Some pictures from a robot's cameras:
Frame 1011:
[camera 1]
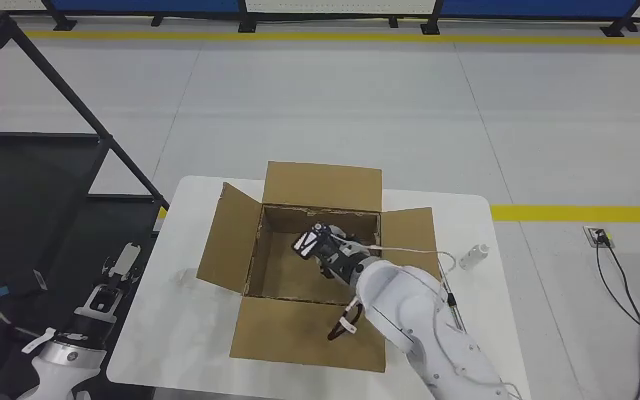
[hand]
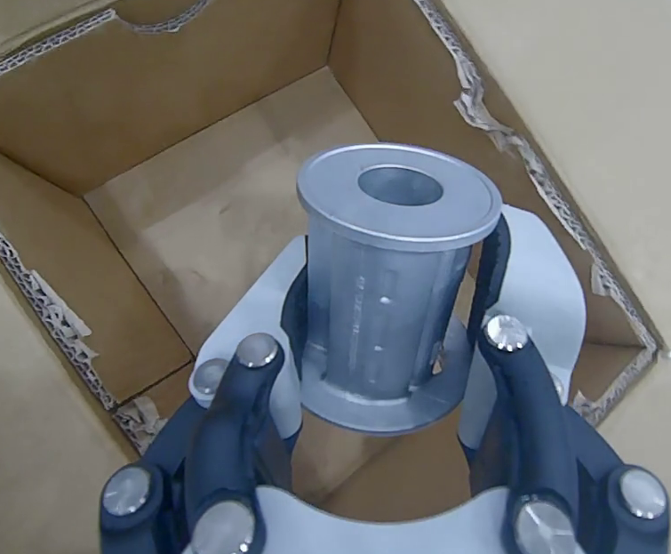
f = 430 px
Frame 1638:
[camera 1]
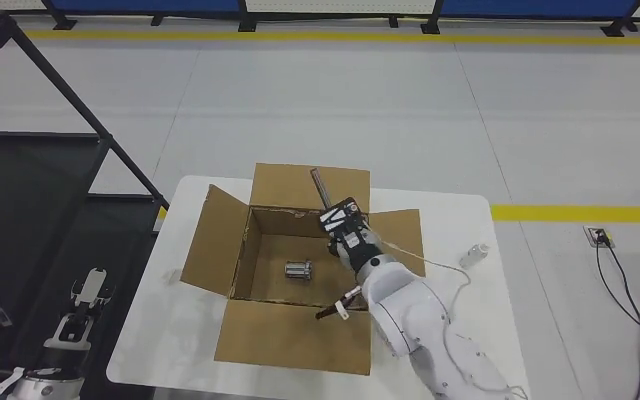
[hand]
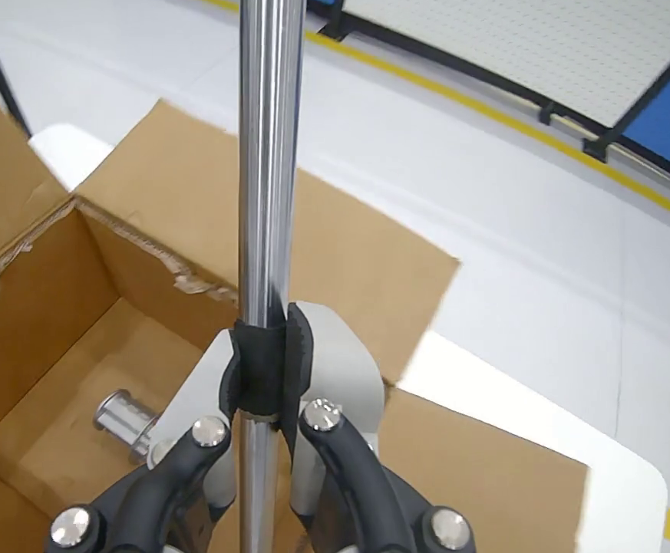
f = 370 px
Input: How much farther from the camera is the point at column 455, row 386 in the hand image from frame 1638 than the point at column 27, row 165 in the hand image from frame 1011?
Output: 0.194 m
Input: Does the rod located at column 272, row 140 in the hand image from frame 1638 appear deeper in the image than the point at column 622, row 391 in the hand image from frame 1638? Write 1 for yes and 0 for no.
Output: 0
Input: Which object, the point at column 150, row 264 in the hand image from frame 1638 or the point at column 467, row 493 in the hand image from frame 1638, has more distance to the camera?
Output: the point at column 150, row 264 in the hand image from frame 1638
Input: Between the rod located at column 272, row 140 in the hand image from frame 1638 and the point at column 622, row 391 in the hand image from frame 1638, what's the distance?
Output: 1.632 m
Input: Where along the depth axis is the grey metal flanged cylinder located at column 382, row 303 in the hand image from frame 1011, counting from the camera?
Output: 0.098 m
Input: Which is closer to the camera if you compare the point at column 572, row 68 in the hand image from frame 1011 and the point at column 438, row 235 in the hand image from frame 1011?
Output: the point at column 438, row 235 in the hand image from frame 1011
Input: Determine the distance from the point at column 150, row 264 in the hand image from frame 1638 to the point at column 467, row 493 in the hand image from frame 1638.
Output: 0.287 m
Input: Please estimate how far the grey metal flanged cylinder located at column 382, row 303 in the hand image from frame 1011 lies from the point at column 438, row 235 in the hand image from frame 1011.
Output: 0.022 m
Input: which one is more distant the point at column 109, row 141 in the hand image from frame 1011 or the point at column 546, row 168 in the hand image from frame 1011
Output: the point at column 109, row 141 in the hand image from frame 1011
